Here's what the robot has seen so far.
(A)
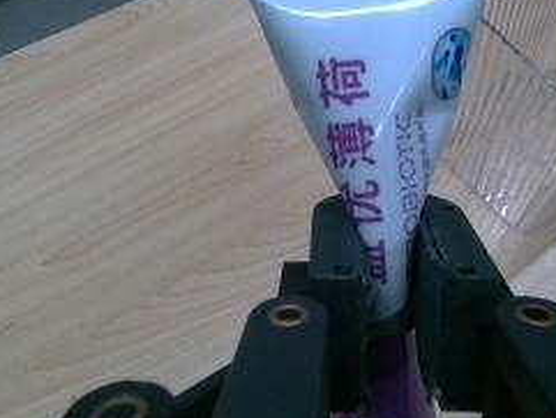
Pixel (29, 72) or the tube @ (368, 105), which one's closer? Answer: The tube @ (368, 105)
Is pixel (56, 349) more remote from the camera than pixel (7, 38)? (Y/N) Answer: N
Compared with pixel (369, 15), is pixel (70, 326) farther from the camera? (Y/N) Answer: Y
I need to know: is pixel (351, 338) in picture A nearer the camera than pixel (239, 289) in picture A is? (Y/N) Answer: Y
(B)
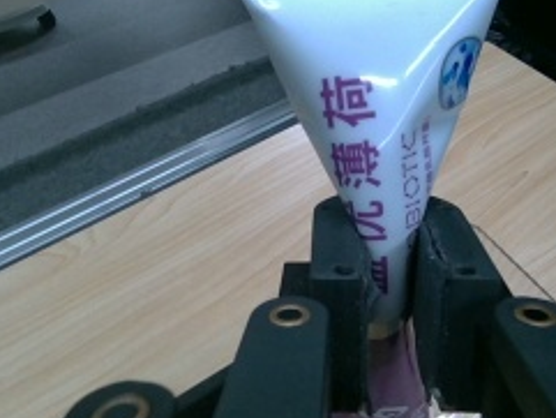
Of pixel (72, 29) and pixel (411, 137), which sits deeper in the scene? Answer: Pixel (72, 29)
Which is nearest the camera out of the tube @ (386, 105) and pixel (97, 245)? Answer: The tube @ (386, 105)
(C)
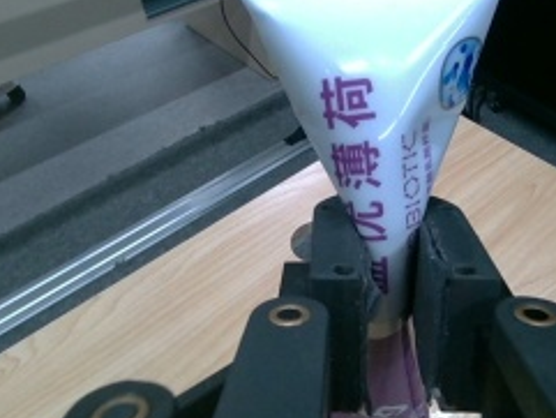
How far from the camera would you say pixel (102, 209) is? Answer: 137.6 centimeters
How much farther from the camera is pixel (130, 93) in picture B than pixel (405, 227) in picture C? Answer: 140.9 centimeters
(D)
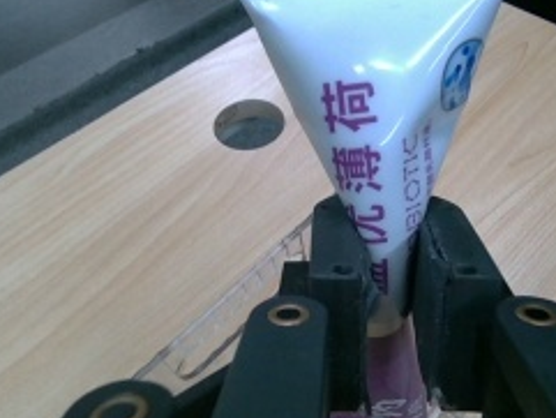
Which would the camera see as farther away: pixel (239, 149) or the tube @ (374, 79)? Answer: Pixel (239, 149)
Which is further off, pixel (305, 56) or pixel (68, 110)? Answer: Pixel (68, 110)
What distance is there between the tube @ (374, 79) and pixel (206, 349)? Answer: 21.0 centimeters
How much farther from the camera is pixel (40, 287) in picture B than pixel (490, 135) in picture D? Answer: 8.2 centimeters
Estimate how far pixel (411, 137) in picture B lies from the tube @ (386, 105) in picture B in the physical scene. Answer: 0.7 centimeters
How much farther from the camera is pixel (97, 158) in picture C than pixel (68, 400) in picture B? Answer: 117.0 centimeters
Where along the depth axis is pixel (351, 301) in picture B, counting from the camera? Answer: 7.7 centimeters
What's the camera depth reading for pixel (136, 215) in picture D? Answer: 31.4 centimeters
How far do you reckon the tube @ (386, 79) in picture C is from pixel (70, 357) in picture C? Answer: 40.1 centimeters
